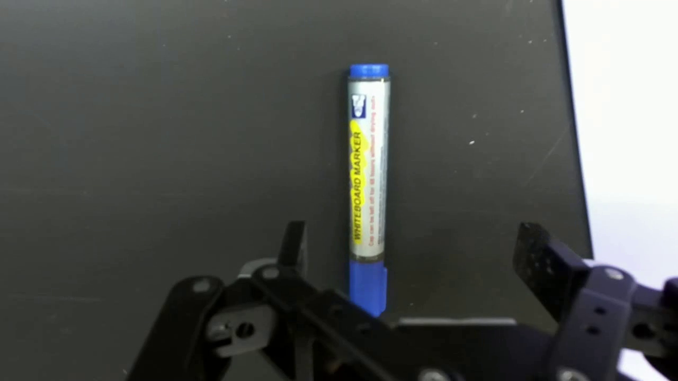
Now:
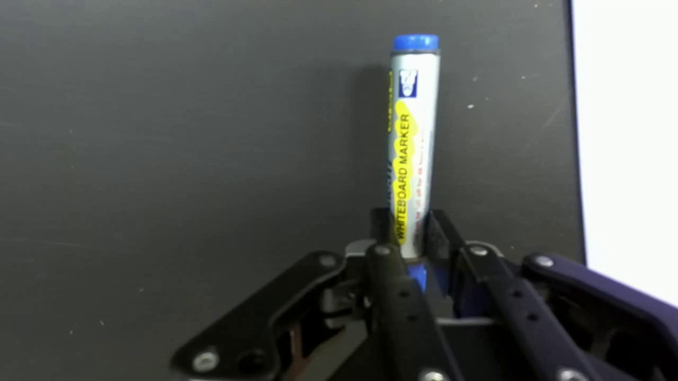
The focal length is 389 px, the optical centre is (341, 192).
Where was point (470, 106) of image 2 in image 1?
[471, 142]
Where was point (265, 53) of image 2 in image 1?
[267, 107]
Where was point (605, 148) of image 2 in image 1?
[607, 173]
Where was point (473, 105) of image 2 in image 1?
[474, 141]
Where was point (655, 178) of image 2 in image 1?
[660, 197]
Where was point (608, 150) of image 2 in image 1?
[611, 174]
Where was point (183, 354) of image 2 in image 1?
on the gripper
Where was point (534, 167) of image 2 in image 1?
[538, 195]
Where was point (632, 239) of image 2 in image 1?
[640, 258]
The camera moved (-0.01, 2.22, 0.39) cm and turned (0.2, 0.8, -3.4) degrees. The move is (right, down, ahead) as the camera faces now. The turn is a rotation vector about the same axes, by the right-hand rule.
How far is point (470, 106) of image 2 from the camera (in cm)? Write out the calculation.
Same point in image 1: (471, 142)
Lens distortion: small
Without the rotation = (471, 142) rotated by (-0.2, -0.8, 3.4) degrees = (468, 151)
Parallax in y = 151 − 106 = 45 px
Pixels from centre = 151 − 192 = -41 px
Depth = (focal length × move down − pixels from centre × move ahead) / parallax = (389 × 2.22 − (-41) × 0.39) / 45 = (863.58 − (-15.99)) / 45 = 879.57 / 45 = 19.5 cm
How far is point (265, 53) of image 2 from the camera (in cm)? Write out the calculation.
Same point in image 1: (267, 107)
Lens distortion: small
Without the rotation = (267, 107) rotated by (-0.2, -0.8, 3.4) degrees = (267, 104)
Parallax in y = 104 − 53 = 51 px
Pixels from centre = 104 − 192 = -88 px
Depth = (focal length × move down − pixels from centre × move ahead) / parallax = (389 × 2.22 − (-88) × 0.39) / 51 = (863.58 − (-34.32)) / 51 = 897.9 / 51 = 17.6 cm
